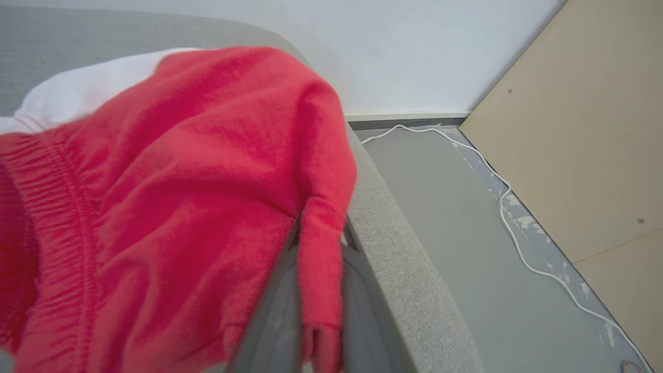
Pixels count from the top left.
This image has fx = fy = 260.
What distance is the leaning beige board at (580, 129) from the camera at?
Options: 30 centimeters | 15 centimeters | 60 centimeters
60 centimeters
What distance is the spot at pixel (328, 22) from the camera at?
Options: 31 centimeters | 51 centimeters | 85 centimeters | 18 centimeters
51 centimeters
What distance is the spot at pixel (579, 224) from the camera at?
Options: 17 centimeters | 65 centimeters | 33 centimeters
65 centimeters
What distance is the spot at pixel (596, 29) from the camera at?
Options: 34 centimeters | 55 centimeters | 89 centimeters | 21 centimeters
55 centimeters
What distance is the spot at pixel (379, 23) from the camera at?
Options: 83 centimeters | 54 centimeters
54 centimeters
